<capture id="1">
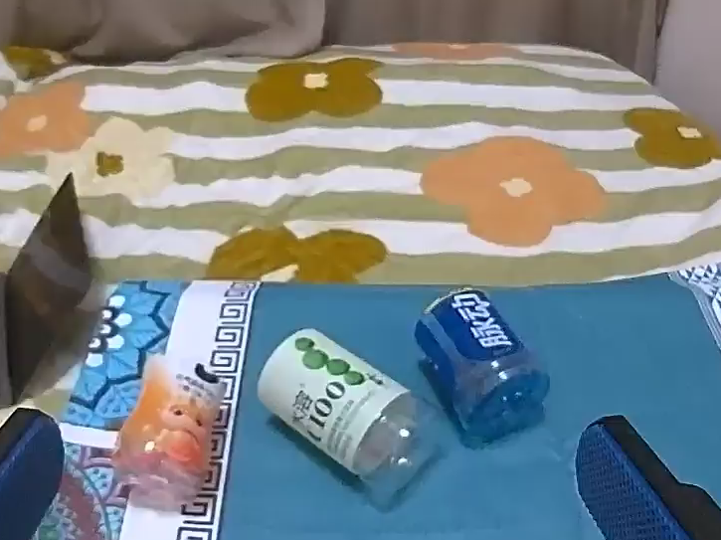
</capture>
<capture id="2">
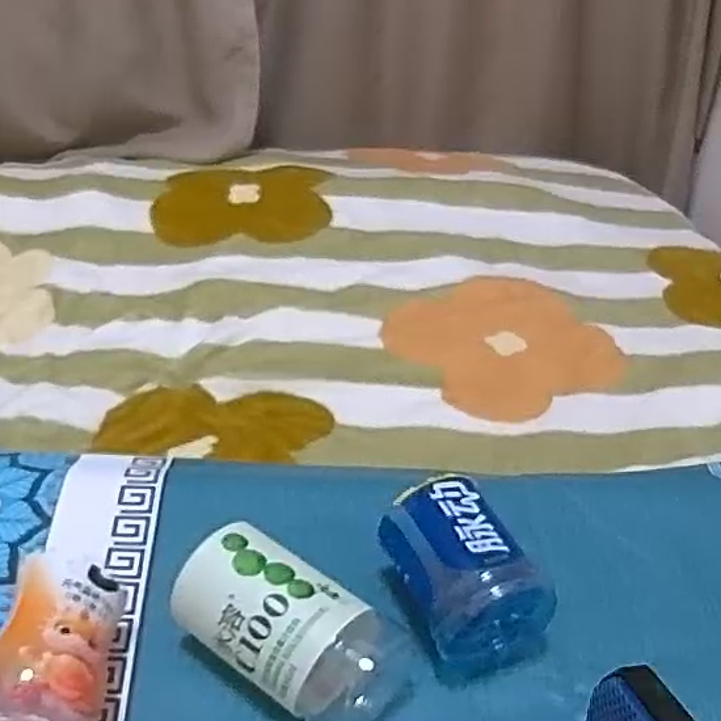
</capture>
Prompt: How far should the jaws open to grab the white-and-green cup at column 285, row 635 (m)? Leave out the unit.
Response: 0.065

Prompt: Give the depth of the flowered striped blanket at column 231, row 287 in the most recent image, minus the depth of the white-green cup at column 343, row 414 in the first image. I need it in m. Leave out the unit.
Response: 0.667

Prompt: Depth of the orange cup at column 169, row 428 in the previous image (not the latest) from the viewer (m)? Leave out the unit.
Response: 0.347

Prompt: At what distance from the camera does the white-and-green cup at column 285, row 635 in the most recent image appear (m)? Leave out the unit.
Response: 0.353

